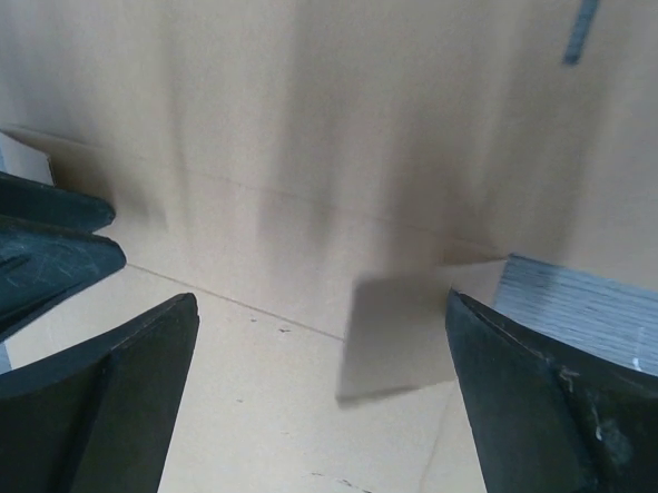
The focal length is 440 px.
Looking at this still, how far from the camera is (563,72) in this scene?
0.404 ft

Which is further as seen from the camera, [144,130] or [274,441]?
[274,441]

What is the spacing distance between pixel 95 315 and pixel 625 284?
26.8cm

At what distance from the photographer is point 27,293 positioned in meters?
0.165

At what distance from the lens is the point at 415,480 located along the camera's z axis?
212mm

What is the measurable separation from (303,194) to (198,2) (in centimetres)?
7.8

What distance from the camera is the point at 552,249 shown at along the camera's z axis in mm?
144

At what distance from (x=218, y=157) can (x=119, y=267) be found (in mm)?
63

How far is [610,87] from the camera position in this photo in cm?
12.0

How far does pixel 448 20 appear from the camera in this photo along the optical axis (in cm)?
12.8

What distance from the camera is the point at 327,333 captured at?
19.5 cm

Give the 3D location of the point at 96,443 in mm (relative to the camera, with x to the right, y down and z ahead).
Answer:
(-46, 39, 85)

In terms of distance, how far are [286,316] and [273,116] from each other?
89 millimetres

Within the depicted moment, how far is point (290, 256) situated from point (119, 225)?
9.7 cm

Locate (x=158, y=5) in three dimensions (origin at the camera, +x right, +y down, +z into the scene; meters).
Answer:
(-0.064, -0.091, 0.162)

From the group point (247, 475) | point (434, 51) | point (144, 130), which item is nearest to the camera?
point (434, 51)

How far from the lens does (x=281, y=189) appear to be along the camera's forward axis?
0.174 metres

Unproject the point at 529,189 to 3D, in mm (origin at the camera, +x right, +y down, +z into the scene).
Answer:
(64, -18, 139)

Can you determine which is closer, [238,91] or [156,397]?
[156,397]

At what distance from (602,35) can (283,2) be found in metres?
0.096

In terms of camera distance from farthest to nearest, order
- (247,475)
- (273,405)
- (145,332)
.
(247,475)
(273,405)
(145,332)

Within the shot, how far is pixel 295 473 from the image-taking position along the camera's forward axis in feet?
0.812
